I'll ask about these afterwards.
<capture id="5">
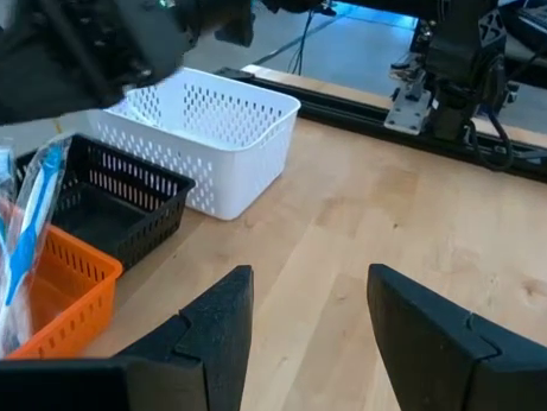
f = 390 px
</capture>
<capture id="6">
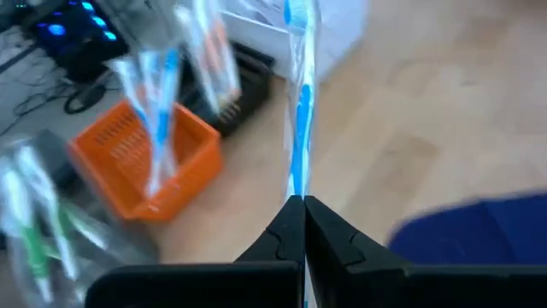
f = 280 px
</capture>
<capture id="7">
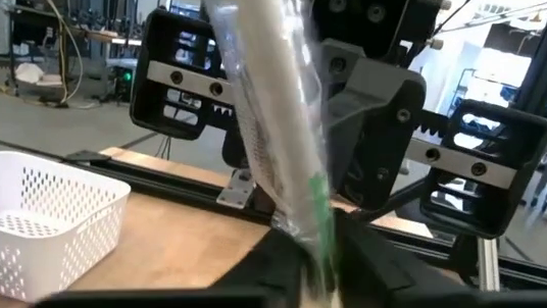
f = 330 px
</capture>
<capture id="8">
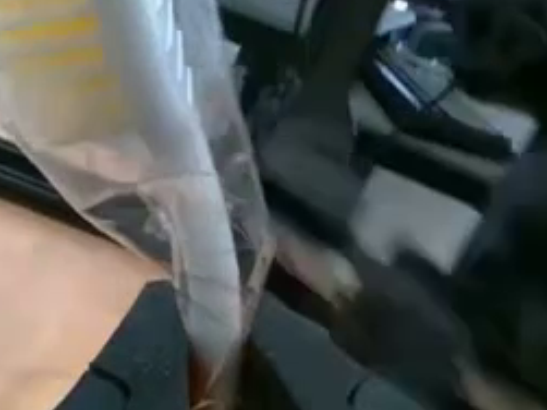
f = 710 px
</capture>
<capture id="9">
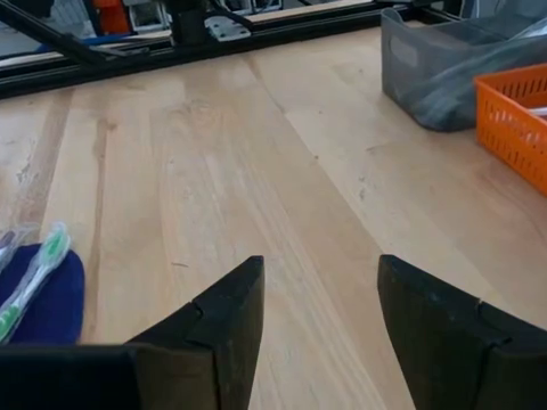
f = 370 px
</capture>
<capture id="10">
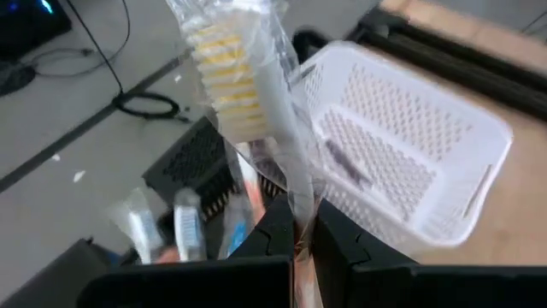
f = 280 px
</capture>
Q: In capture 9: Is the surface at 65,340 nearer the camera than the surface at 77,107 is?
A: Yes
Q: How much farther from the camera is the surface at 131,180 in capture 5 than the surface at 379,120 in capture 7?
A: 23.7 cm
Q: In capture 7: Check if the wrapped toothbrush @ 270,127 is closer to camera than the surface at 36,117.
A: Yes
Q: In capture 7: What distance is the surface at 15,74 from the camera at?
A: 390.4 cm
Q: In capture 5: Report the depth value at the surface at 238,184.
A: 35.3 cm
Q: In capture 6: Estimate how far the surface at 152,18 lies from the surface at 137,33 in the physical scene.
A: 21.9 cm
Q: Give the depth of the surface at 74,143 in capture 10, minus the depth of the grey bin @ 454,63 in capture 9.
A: 104.0 cm
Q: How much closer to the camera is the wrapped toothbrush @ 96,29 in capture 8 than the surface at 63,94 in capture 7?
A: 389.1 cm
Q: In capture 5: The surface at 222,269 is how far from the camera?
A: 33.1 cm
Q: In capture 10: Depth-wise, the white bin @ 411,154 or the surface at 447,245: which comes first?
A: The surface at 447,245
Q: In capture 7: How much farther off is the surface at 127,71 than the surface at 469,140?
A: 426.9 cm
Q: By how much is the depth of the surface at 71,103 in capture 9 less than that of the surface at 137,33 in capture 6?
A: 185.3 cm
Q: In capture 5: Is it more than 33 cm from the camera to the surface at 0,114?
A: No
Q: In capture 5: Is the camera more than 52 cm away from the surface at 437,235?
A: No
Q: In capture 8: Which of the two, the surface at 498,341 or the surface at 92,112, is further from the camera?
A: The surface at 498,341
